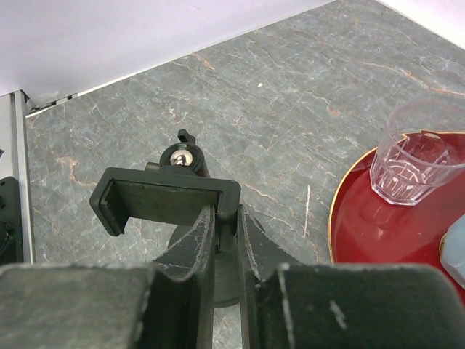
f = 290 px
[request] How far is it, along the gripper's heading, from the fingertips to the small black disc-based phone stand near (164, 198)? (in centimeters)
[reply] 1 cm.
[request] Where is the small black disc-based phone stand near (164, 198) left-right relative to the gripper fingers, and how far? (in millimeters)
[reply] Left: 34 mm.
